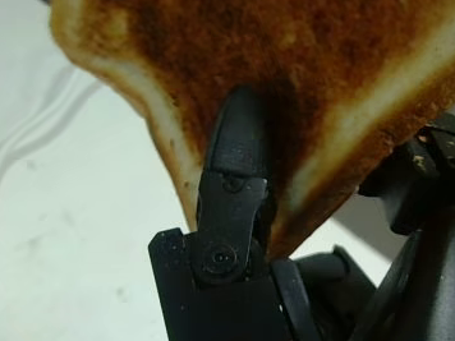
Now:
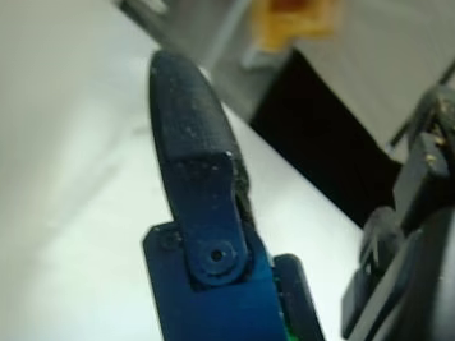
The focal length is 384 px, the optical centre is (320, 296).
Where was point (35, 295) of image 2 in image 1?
out of view
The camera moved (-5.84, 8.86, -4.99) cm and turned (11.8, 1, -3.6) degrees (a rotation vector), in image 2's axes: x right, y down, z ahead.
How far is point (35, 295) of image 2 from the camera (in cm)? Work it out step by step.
Same point in image 1: out of view, so can't triangulate
Depth by eye: about 19.8 cm
